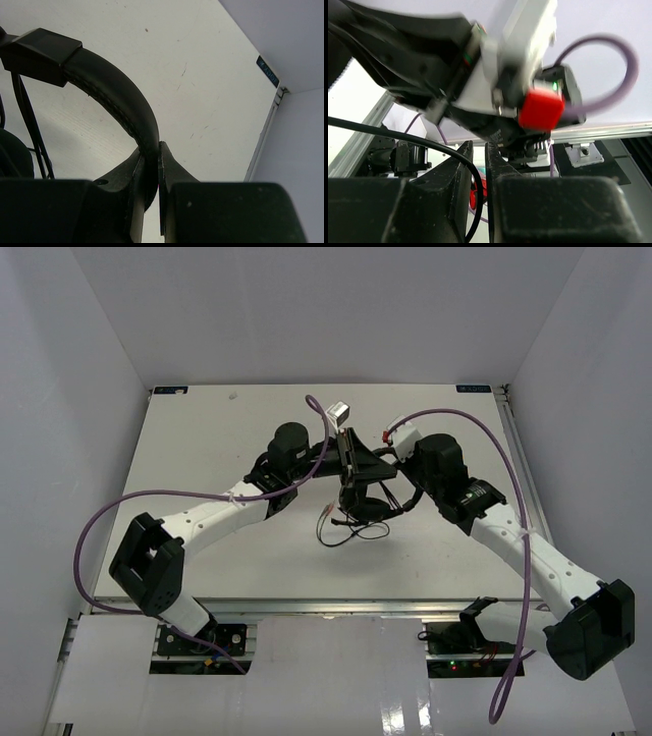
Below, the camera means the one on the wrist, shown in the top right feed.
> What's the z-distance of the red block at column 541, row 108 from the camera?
3.8 inches
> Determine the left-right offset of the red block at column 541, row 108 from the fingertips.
1.3 inches to the right
